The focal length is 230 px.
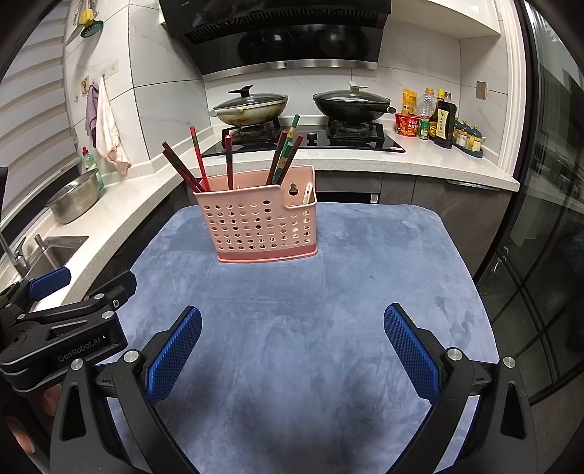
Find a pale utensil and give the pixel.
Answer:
[307, 194]

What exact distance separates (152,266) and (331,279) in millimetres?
361

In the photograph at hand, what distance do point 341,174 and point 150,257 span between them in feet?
1.923

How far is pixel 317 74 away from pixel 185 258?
1074 millimetres

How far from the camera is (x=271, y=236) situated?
0.368m

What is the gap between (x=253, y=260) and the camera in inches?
15.71

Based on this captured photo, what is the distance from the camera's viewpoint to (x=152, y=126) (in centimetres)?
65.0

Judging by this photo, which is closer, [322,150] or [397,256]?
[397,256]

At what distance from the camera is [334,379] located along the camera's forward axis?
0.775 feet

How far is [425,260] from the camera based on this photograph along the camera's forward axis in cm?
36.8

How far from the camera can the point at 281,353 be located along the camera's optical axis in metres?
0.270

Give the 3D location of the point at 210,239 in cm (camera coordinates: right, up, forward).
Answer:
(-18.0, 1.3, 46.3)

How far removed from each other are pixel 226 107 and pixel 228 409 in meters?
0.921

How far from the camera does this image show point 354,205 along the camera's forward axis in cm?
52.1

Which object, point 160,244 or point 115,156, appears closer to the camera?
point 160,244

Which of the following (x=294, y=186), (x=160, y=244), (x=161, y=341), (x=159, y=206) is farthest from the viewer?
(x=159, y=206)

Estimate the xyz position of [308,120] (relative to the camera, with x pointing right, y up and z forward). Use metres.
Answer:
(0.078, 0.653, 1.057)

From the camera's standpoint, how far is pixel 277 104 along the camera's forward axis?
0.767 metres
